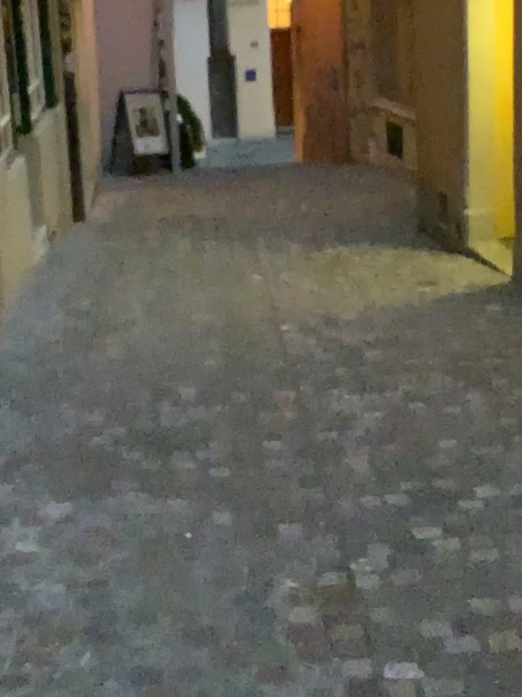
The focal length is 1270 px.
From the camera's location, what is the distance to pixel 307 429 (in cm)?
456

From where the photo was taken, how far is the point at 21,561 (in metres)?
3.44

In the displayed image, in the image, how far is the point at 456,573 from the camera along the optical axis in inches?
132

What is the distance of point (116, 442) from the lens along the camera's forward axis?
4.46m

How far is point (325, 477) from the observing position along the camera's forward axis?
13.5ft

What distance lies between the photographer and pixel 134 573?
3370 millimetres

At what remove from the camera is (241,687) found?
9.21 feet
